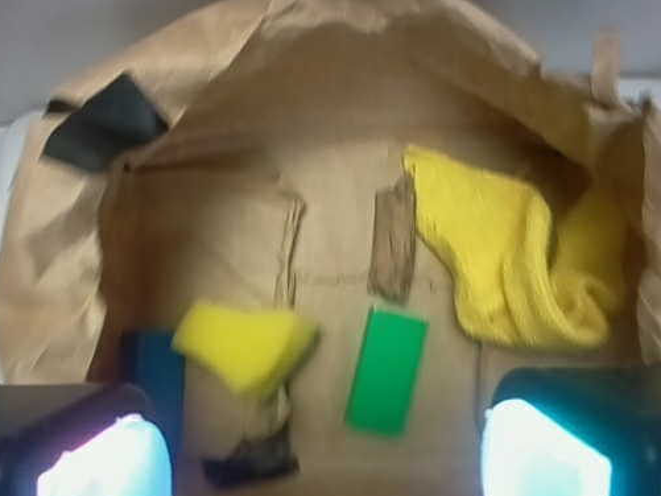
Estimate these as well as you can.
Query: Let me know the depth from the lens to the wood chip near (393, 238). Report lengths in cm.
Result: 22.5 cm
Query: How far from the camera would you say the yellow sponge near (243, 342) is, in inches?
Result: 7.7 in
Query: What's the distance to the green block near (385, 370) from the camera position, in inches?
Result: 8.7 in
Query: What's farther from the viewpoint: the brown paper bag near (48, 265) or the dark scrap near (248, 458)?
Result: The dark scrap
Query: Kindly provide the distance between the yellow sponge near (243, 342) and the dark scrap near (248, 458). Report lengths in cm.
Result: 6.6 cm
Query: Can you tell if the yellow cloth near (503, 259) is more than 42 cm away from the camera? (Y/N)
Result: N
